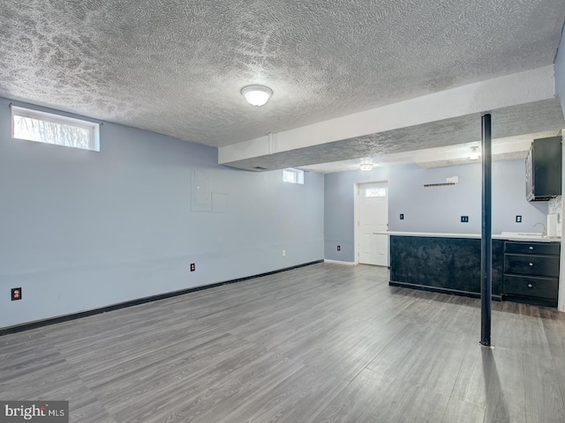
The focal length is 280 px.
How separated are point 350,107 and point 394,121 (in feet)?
1.62

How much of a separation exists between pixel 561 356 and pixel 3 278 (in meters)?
5.46

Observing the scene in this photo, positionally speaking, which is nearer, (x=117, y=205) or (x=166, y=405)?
(x=166, y=405)

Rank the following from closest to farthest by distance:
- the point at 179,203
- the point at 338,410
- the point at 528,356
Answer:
the point at 338,410, the point at 528,356, the point at 179,203

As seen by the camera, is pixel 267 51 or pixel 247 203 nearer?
pixel 267 51

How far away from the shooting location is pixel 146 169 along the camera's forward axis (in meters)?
4.05

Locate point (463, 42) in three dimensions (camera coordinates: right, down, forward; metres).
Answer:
(1.28, -1.20, 1.97)

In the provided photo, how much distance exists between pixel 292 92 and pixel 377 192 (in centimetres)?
493

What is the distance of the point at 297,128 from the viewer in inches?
152

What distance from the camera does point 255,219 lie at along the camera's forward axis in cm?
575

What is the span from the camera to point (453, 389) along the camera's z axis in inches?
79.4

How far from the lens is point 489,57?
2.14 meters

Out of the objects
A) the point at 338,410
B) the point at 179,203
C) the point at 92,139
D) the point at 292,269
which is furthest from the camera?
the point at 292,269

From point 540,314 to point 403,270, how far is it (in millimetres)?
1815

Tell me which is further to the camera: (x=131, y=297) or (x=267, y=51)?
(x=131, y=297)

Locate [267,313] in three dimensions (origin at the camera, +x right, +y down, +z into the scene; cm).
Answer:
(-20, 133, 363)

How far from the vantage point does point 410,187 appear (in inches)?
250

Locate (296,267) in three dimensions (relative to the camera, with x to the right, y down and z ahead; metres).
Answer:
(0.33, 1.36, 6.75)

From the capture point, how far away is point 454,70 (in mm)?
2344

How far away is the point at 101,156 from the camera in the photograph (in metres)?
3.60

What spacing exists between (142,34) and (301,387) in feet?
8.97

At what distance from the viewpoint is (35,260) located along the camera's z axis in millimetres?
3086

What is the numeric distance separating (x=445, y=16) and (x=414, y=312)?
10.8ft
